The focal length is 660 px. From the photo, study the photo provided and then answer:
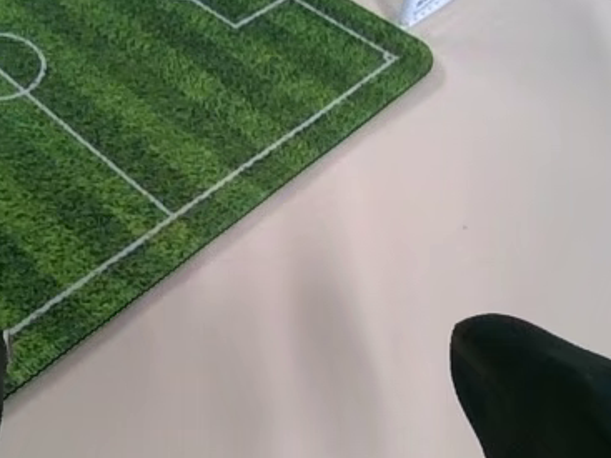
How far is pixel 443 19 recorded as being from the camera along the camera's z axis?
0.27 metres

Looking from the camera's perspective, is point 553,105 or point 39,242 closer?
point 39,242

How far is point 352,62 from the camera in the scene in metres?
0.24

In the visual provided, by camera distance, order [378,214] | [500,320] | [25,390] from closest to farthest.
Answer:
[500,320] → [25,390] → [378,214]

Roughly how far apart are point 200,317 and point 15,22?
130 mm

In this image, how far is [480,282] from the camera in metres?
0.19

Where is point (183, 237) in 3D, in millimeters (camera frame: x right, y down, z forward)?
(-33, 2, 176)

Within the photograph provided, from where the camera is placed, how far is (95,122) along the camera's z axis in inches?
7.73

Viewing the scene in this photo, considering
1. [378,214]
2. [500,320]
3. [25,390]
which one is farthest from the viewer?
[378,214]

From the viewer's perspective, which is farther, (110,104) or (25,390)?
(110,104)

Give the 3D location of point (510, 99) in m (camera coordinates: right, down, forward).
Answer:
(0.069, -0.044, 0.244)

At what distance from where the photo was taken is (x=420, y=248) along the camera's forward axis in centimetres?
19.4

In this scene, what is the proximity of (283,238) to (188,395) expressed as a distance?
5.4 cm

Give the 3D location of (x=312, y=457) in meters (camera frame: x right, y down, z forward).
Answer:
(0.002, 0.053, 0.151)

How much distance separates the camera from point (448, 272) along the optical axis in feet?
0.62

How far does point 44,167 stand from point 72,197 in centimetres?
1.5

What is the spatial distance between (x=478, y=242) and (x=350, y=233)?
37 mm

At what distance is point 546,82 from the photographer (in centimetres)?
25.3

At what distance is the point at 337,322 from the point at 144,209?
6.0cm

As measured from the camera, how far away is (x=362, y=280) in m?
0.18

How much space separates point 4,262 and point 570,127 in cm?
18.7

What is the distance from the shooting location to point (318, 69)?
23.5 cm
